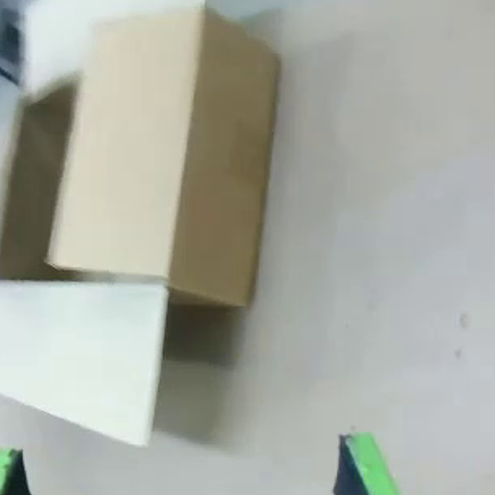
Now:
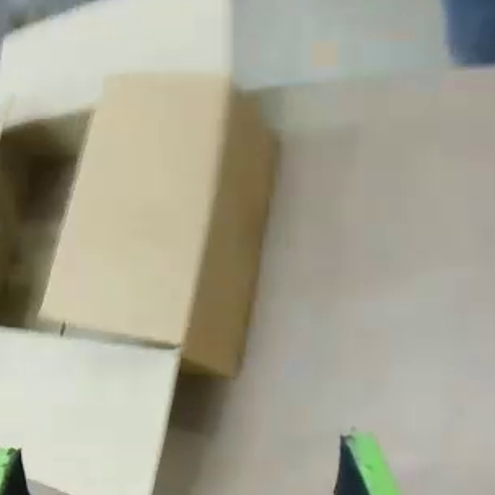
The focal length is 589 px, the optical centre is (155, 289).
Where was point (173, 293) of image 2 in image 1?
[158, 227]
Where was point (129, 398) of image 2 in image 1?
[132, 331]
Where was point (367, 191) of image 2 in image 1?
[361, 100]
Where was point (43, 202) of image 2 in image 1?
hidden
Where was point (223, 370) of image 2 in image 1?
[231, 300]
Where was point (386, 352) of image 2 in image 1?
[387, 265]
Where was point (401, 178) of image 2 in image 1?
[393, 81]
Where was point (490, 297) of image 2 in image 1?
[490, 193]
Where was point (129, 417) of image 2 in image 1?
[132, 350]
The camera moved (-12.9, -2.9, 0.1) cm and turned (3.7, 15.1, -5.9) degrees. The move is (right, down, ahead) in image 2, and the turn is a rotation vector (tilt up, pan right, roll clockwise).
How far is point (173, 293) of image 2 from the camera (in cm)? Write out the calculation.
Match in image 1: (158, 227)
Lens distortion: small
Corrected for the turn = (158, 227) rotated by (-3.7, -15.1, 5.9) degrees = (5, 256)
Parallax in x = 5 − 173 = -168 px
Pixels from centre = 5 − 155 = -150 px
Depth = (focal length × move right − pixels from centre × move ahead) ÷ parallax = (589 × (-12.9) − (-150) × 0.1) ÷ (-168) = (-7598.1 − (-15)) ÷ (-168) = -7583.1 ÷ (-168) = 45.1 cm
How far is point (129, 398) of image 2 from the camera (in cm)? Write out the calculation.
Match in image 1: (132, 331)
Lens distortion: small
Corrected for the turn = (132, 331) rotated by (-3.7, -15.1, 5.9) degrees = (-36, 362)
Parallax in x = -36 − 129 = -165 px
Pixels from centre = -36 − 155 = -191 px
Depth = (focal length × move right − pixels from centre × move ahead) ÷ parallax = (589 × (-12.9) − (-191) × 0.1) ÷ (-165) = (-7598.1 − (-19.1)) ÷ (-165) = -7579 ÷ (-165) = 45.9 cm
